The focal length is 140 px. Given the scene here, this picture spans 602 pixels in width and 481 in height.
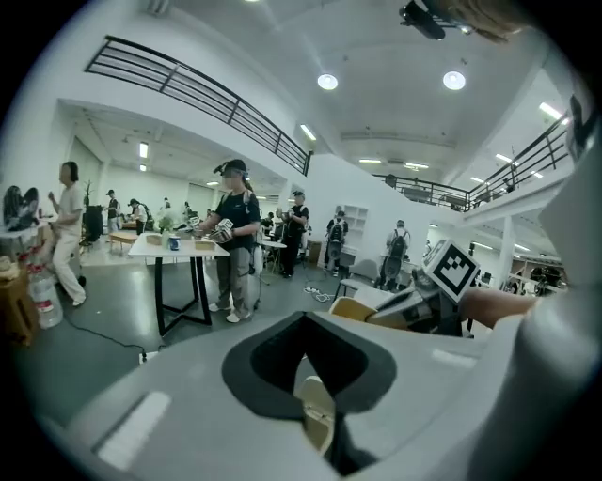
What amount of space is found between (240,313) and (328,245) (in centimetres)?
270.7

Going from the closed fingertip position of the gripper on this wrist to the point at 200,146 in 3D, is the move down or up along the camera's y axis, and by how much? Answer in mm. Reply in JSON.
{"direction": "up", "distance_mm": 2105}

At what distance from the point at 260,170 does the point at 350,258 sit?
339.5 cm

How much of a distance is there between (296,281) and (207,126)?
3.313 metres

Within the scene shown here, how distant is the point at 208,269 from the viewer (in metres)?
2.245

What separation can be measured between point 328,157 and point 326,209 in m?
1.809

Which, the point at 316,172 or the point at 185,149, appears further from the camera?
the point at 316,172

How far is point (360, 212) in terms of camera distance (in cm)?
361.4

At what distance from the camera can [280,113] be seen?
128.51 inches

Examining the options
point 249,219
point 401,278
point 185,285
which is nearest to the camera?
point 249,219

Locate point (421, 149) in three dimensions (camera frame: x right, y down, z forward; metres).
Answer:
(5.090, -4.026, 4.353)

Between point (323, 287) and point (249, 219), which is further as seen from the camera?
point (323, 287)

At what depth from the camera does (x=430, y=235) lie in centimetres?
415.8

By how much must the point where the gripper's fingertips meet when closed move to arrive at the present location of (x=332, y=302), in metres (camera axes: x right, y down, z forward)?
(0.435, 0.840, 1.904)

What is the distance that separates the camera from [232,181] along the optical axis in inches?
42.69

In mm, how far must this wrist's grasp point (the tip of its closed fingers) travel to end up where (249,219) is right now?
1149

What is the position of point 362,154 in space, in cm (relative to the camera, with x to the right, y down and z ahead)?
(318.6, -476.9, 654.1)

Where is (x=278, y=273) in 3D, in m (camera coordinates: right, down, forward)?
(-0.477, 0.607, 2.773)

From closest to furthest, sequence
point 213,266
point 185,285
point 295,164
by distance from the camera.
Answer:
point 185,285, point 213,266, point 295,164

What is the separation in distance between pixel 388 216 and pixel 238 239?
358.8cm

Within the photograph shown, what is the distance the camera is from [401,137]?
436.5cm

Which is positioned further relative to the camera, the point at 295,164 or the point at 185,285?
the point at 295,164

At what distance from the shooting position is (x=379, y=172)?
7.150m

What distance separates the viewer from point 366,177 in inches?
140.59

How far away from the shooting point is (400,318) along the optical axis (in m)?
0.178

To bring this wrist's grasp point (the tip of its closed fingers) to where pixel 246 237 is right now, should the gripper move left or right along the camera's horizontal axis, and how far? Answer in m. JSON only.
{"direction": "left", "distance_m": 0.488}

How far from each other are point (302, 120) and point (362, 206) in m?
3.760
